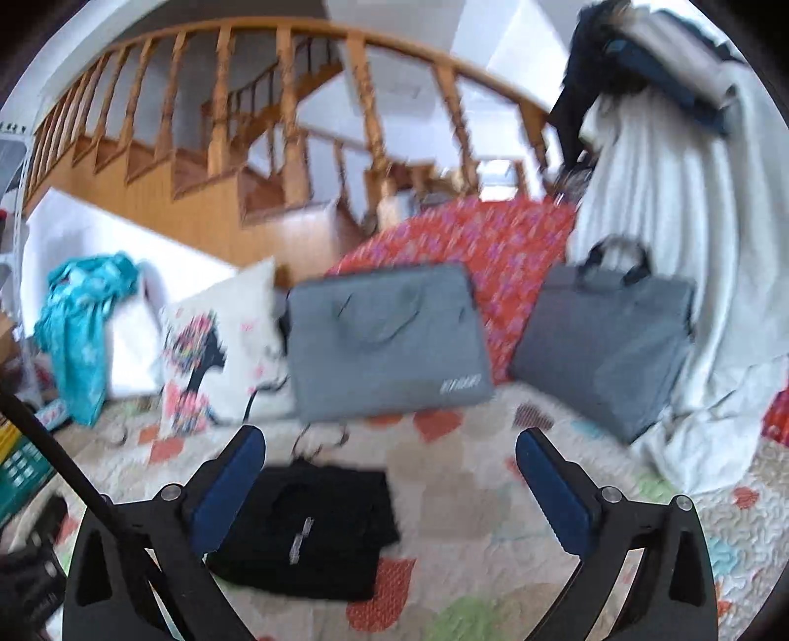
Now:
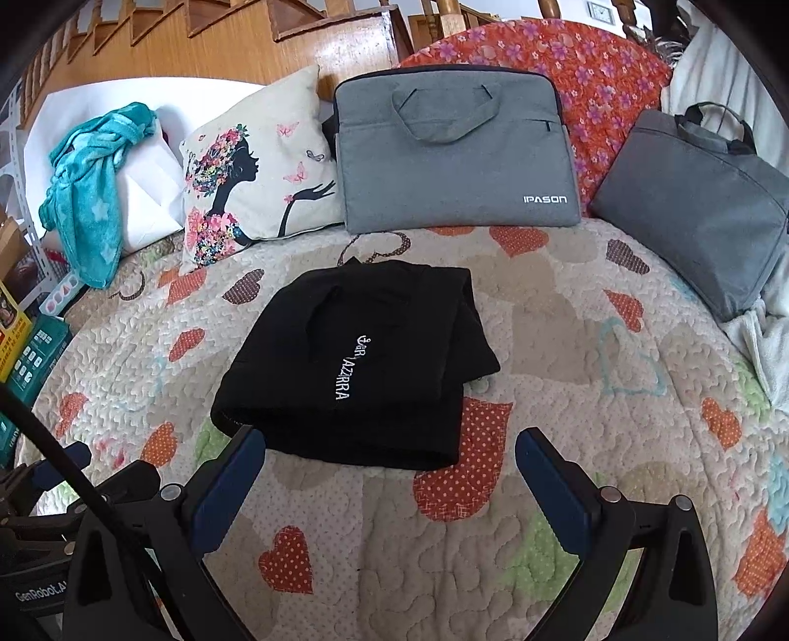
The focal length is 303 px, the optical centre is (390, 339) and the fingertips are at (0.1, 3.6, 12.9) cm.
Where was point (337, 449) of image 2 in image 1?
[296, 587]
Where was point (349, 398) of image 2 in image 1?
[300, 558]
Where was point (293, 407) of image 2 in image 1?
[265, 562]
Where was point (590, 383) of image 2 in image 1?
[481, 537]
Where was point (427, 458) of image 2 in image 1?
[355, 593]
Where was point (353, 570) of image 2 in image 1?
out of view
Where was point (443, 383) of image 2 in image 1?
[364, 540]
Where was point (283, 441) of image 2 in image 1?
[258, 583]
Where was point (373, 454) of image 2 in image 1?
[320, 591]
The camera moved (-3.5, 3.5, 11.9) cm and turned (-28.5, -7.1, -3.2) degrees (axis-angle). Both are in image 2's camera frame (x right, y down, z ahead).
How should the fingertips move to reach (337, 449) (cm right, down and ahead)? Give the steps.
In image 1: (296, 587)
Lens distortion: too large to triangulate
Estimated depth ≈ 19.0 cm
Right of the camera ≈ -3.5 cm
Down from the camera ≈ 7.4 cm
Offset = (right, down, depth) − fingertips = (-3.5, 7.4, 19.0) − (0.1, 3.6, 12.9) = (-3.6, 3.8, 6.1) cm
Between the fingers? no
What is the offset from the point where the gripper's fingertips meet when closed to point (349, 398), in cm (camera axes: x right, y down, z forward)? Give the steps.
In image 1: (300, 558)
Lens distortion: too large to triangulate
Estimated depth ≈ 17.2 cm
Right of the camera = (x − centre x) × depth ÷ focal length = (349 − 390) × 17.2 ÷ 303 = -2.3 cm
Down from the camera = (y − centre y) × depth ÷ focal length = (398 − 339) × 17.2 ÷ 303 = 3.3 cm
Offset = (right, down, depth) − fingertips = (-2.3, 3.3, 17.2) − (0.1, 3.6, 12.9) = (-2.4, -0.3, 4.3) cm
Between the fingers? no
